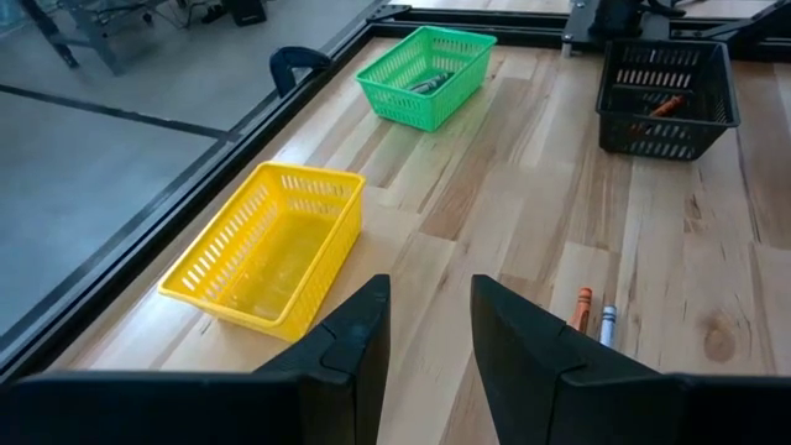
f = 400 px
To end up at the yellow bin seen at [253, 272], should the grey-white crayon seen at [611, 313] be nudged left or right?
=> Left
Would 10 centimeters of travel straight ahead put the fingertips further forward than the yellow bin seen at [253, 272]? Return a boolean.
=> False
